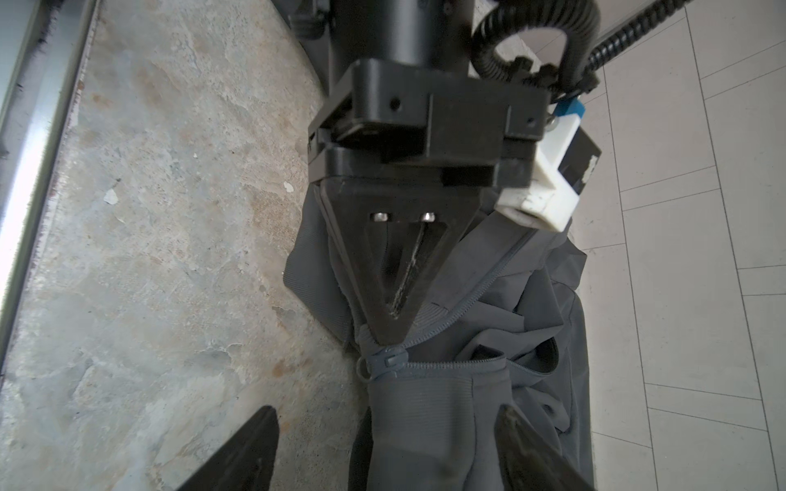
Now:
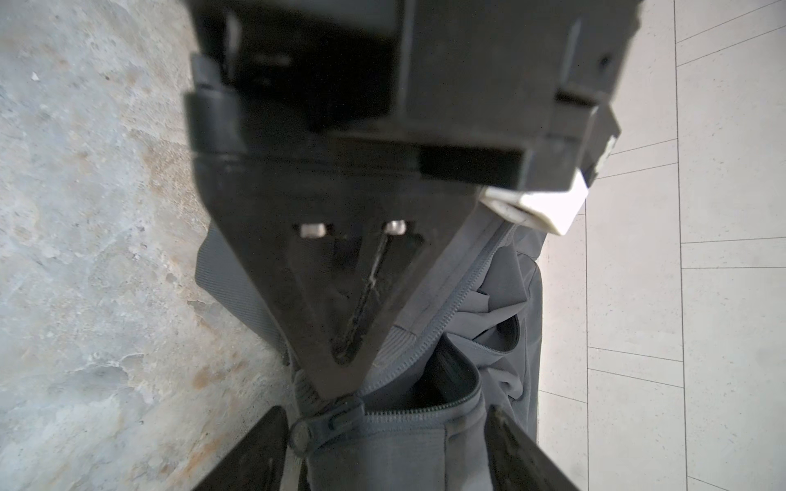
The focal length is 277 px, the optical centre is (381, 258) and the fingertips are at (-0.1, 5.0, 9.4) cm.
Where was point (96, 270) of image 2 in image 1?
[217, 280]
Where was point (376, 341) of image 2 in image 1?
[416, 303]
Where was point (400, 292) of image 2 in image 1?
[432, 264]
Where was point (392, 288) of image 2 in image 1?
[427, 261]
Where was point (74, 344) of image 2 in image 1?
[201, 332]
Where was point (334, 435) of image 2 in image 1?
[387, 371]
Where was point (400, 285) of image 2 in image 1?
[432, 259]
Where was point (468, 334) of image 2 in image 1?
[504, 351]
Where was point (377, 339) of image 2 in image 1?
[416, 301]
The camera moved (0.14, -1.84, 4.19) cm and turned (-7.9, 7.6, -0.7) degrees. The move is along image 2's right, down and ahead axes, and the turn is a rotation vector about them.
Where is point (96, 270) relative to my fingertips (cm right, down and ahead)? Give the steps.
Match in image 1: (217, 280)
Lens distortion: small
Without the rotation = (217, 280) rotated by (7.9, -7.6, 0.7) degrees = (163, 240)
Disparity in x = 163 − 96 = 67 px
Pixels from centre = 163 − 381 = -218 px
Depth = (focal length × move right − pixels from centre × move ahead) / disparity = (277 × 0.14 − (-218) × 4.19) / 67 = (38.78 − (-913.42)) / 67 = 952.2 / 67 = 14.2 cm
Right of the camera = (x − centre x) × depth / focal length = (96 − 381) × 14.2 / 277 = -14.6 cm
Down from the camera = (y − centre y) × depth / focal length = (270 − 258) × 14.2 / 277 = 0.6 cm
Offset = (right, down, depth) − fingertips = (-14.6, 0.6, 14.2) − (-0.1, 5.0, 9.4) = (-14.5, -4.4, 4.8) cm
If I closed now, would that point be between the fingertips? no
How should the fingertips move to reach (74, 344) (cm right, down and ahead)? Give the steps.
Match in image 1: (201, 332)
Lens distortion: small
Without the rotation = (201, 332) rotated by (7.9, -7.6, 0.7) degrees = (149, 295)
Disparity in x = 149 − 74 = 75 px
Pixels from centre = 149 − 381 = -232 px
Depth = (focal length × move right − pixels from centre × move ahead) / disparity = (277 × 0.14 − (-232) × 4.19) / 75 = (38.78 − (-972.08)) / 75 = 1010.86 / 75 = 13.5 cm
Right of the camera ≈ -15.1 cm
Down from the camera ≈ 3.9 cm
Offset = (right, down, depth) − fingertips = (-15.1, 3.9, 13.5) − (-0.1, 5.0, 9.4) = (-15.0, -1.1, 4.1) cm
If I closed now, would that point be between the fingertips? no
